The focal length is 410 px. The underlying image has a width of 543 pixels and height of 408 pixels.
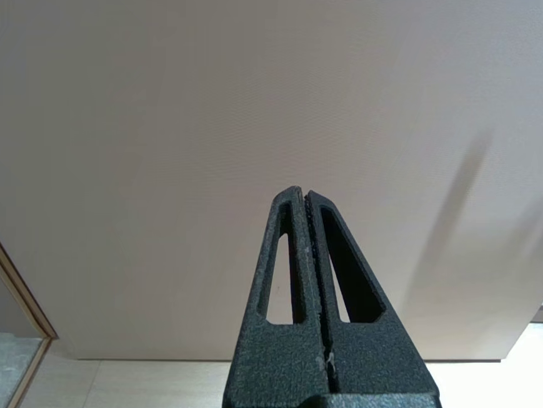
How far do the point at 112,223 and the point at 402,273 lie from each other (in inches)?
18.80

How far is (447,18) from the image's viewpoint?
0.44 meters

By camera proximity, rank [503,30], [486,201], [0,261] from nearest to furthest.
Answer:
[503,30]
[486,201]
[0,261]

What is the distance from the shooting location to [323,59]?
468mm

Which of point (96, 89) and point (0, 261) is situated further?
point (0, 261)

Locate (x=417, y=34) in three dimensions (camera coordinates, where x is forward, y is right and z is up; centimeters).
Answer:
(44.7, 15.8, 18.2)

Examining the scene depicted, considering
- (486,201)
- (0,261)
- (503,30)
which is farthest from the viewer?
(0,261)

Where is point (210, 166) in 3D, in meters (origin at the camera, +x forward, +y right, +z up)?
(0.563, -0.081, 0.050)

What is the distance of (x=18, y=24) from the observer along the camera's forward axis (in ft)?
1.50

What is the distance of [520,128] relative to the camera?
51.1cm

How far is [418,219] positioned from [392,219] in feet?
0.13

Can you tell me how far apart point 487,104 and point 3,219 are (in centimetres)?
71.2

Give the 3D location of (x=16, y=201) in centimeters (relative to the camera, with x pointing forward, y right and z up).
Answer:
(61.7, -38.6, 0.3)

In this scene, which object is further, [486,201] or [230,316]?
[230,316]

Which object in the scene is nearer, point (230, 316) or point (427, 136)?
point (427, 136)

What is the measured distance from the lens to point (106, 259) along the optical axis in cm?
68.8

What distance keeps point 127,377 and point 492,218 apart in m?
0.77

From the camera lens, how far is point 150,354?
869mm

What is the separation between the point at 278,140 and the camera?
1.751ft

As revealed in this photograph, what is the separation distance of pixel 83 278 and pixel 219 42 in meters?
0.49

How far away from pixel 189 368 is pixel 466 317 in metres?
0.57

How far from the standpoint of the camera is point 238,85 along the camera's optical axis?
0.49 metres

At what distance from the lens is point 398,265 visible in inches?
26.35
